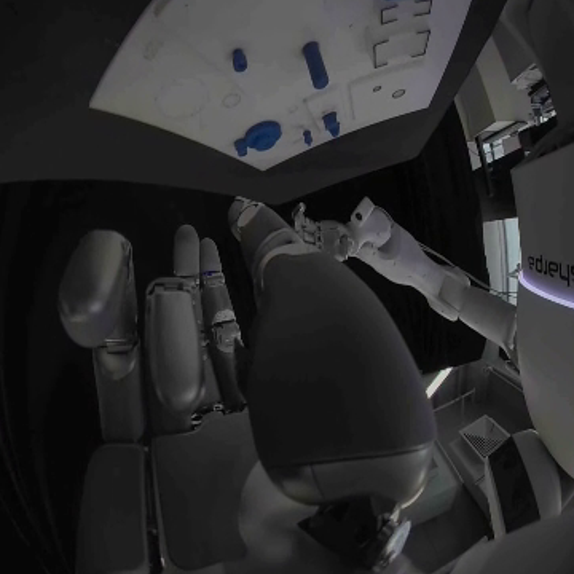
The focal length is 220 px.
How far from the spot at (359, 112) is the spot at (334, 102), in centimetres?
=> 6.9 centimetres
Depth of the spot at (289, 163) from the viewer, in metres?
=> 0.487 metres
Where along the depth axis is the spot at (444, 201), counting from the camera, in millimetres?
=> 1180 millimetres
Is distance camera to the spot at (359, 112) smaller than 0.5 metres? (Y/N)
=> Y
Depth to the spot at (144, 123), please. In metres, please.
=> 0.193 metres
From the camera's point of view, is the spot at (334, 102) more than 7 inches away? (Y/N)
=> Y
